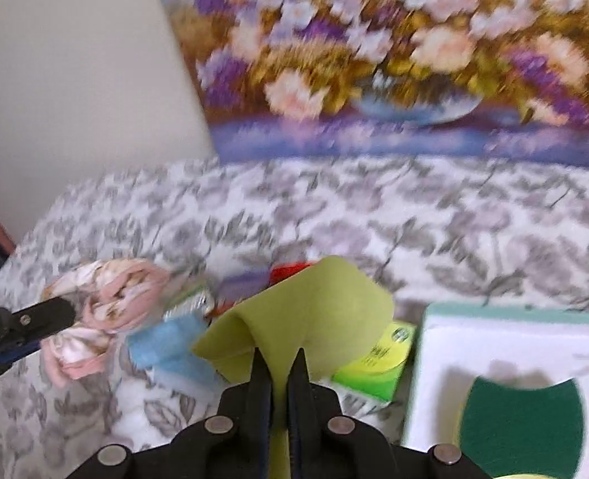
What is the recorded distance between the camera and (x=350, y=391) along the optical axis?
0.806ft

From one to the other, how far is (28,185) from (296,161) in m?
0.936

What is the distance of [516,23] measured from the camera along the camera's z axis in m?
0.275

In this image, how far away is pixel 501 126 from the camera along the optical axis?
36.1cm

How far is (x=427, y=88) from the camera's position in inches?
14.56

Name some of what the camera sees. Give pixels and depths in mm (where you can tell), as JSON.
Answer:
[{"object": "floral painting", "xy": [386, 35], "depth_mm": 346}, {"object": "pale wall", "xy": [43, 12]}]

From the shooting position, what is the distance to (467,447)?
0.166m

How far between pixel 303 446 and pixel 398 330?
19.1cm

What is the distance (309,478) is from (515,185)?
40.7 cm

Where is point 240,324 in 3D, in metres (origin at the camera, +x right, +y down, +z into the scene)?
(-0.020, 0.031, 0.121)

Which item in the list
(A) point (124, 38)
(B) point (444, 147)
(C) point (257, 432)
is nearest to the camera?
(C) point (257, 432)

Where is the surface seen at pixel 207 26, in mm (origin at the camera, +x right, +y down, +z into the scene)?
(-113, -296, 396)

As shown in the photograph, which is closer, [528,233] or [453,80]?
[528,233]

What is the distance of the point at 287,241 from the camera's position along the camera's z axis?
1.230 ft

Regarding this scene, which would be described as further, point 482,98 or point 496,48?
point 482,98

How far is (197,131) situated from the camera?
57.8 cm

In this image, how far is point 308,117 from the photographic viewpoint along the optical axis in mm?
448

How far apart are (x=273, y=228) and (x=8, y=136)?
0.922 metres
